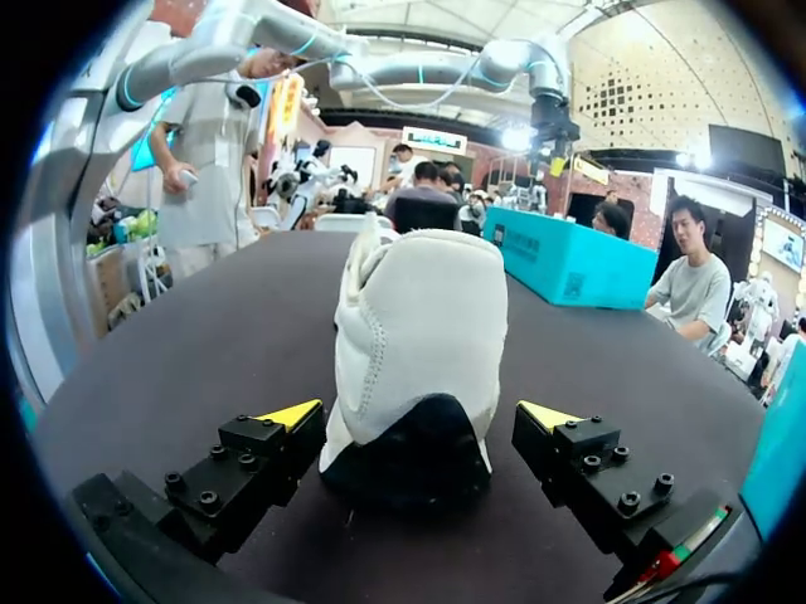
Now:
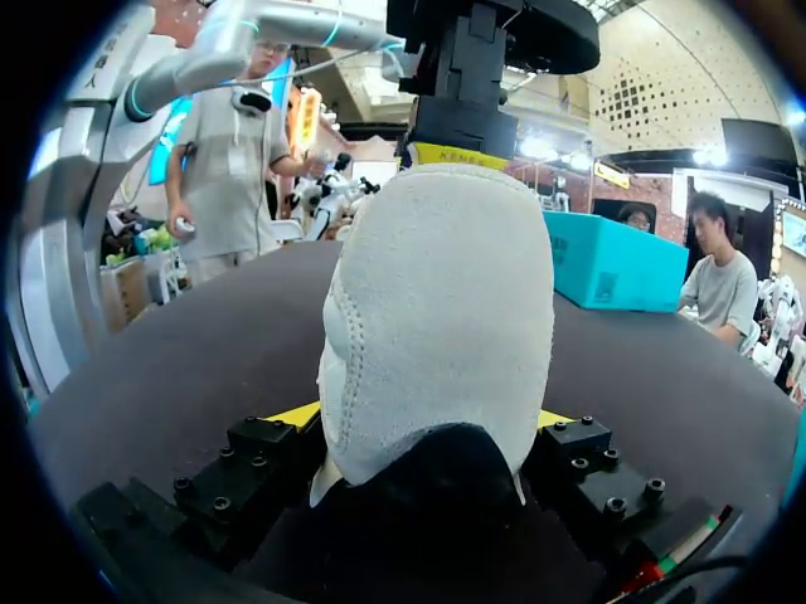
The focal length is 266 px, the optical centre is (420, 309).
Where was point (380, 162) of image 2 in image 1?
[359, 149]
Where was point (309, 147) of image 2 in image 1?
[288, 132]
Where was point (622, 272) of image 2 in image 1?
[591, 273]
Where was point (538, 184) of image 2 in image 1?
[516, 176]
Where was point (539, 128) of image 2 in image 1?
[520, 121]
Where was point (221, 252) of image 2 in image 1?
[201, 242]
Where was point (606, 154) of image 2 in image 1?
[586, 149]
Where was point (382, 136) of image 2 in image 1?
[361, 122]
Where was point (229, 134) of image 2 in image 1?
[217, 121]
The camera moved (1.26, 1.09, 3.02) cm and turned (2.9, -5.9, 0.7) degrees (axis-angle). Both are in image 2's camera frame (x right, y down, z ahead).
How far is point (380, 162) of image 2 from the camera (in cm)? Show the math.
In image 1: (359, 149)
Lens distortion: too large to triangulate
Depth ≈ 609.8 cm
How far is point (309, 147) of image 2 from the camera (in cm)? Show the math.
In image 1: (288, 132)
Lens distortion: too large to triangulate
Depth ≈ 395.5 cm
